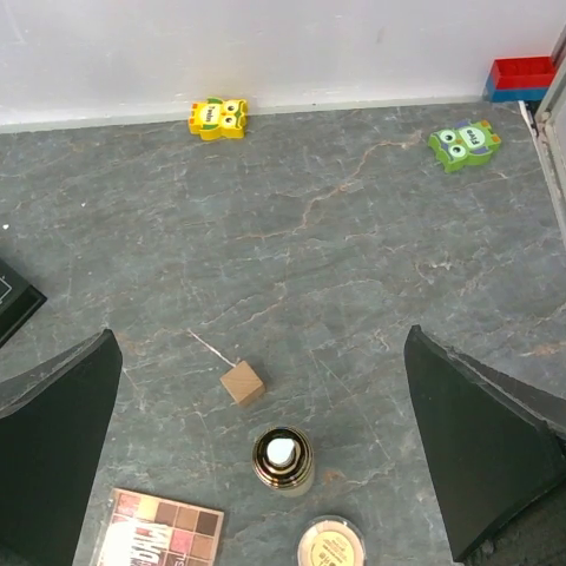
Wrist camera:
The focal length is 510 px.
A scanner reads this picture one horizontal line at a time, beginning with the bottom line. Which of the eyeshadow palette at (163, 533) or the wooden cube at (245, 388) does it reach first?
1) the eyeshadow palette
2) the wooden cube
1
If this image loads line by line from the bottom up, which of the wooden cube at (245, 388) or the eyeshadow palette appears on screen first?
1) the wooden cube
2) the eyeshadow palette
2
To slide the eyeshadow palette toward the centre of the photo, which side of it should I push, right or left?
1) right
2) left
2
